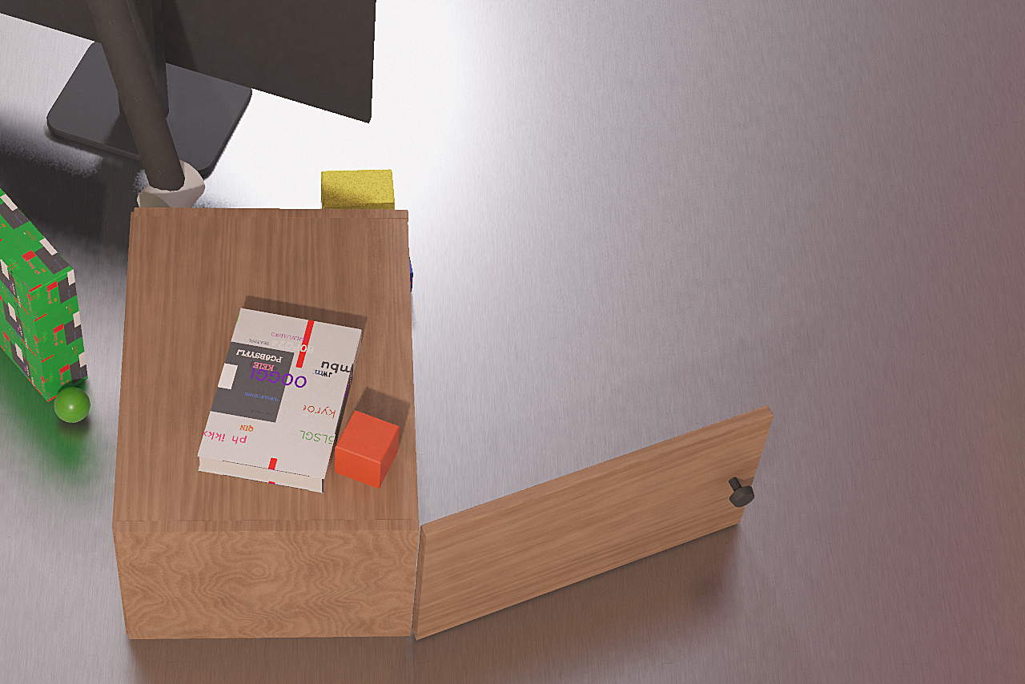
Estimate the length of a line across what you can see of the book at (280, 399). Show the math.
True size: about 13.1 cm
Edge pixels: (218, 384), (343, 415)
Apparent size = sqrt((343 - 218)^2 + (415 - 384)^2) = 129 px
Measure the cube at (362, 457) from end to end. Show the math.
True size: about 6.4 cm
Edge pixels: (355, 479), (377, 419)
Apparent size = sqrt((377 - 355)^2 + (479 - 419)^2) = 64 px
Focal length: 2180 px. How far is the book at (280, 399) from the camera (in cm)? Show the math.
Depth = focal length * true size / apparent size = 2180 * 13.1 / 129 = 221.4 cm
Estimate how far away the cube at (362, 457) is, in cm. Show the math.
Depth = focal length * true size / apparent size = 2180 * 6.4 / 64 = 218.0 cm
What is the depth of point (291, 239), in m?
2.35
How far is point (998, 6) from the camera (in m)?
2.95
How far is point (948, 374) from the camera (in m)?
2.58
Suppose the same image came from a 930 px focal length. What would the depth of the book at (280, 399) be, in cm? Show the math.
Depth = focal length * true size / apparent size = 930 * 13.1 / 129 = 94.4 cm
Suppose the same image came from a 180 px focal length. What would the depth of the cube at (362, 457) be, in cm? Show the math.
Depth = focal length * true size / apparent size = 180 * 6.4 / 64 = 18.0 cm
